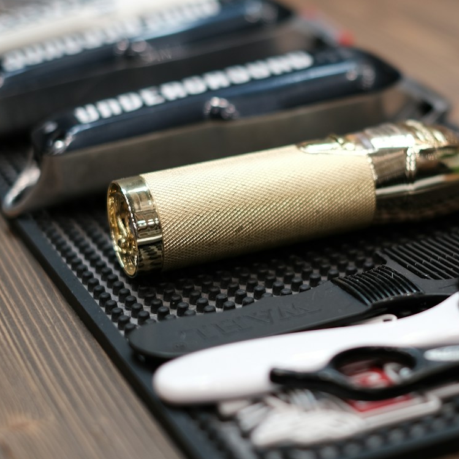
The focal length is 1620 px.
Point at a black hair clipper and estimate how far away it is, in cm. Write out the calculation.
Position in the image: (214, 117)
Edges: (5, 196), (445, 102)
Apparent span = sqrt((445 - 5)^2 + (196 - 102)^2) = 450 px
True span: about 19.4 cm
Distance from the camera = focal length * true span / apparent span = 1620 * 19.4 / 450 = 69.8 cm
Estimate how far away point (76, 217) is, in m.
0.681
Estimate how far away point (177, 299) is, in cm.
60.2
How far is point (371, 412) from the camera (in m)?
0.527
